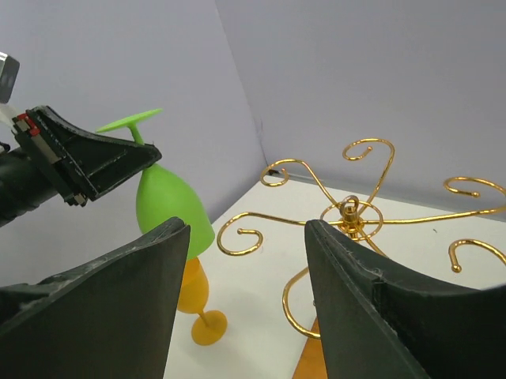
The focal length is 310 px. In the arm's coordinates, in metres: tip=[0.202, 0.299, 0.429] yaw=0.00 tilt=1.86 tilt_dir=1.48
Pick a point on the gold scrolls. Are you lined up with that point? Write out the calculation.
Gold scrolls: at (351, 209)
Spot straight below the gripper: below the picture
Offset right in the picture ≈ 0.070 m
Offset up in the picture ≈ 0.118 m
Picture right, in the arm's axes = (cos(yaw), sin(yaw)) = (cos(0.00), sin(0.00)) = (1.000, 0.000)
Picture up, in the arm's axes = (-sin(yaw), cos(yaw)) = (0.000, 1.000)
Move = offset right × picture right + offset up × picture up = 0.070 × (1.000, 0.000) + 0.118 × (0.000, 1.000) = (0.070, 0.118) m
New position = tip + move = (0.202, 0.299) + (0.070, 0.118) = (0.272, 0.417) m
Distance to move = √(0.070² + 0.118²) = 0.137 m
Lined up (within 0.02 m)? 0.137 ≥ 0.02, so no
